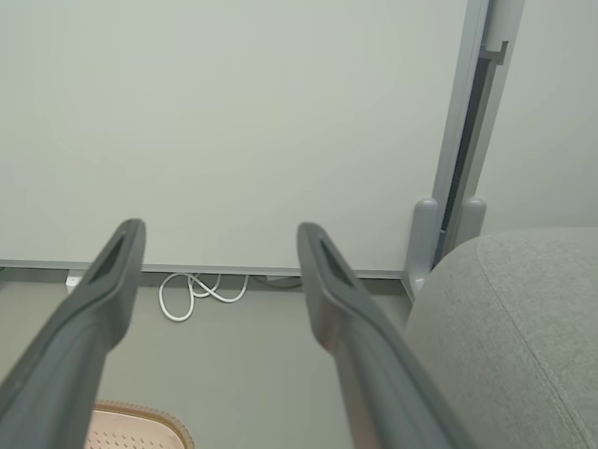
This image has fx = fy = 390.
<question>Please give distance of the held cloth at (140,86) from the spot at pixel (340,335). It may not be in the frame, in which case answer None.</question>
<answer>None</answer>
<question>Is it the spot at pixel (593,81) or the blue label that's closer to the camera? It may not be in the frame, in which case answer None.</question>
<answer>None</answer>
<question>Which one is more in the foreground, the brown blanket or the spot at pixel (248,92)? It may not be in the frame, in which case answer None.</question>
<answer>None</answer>
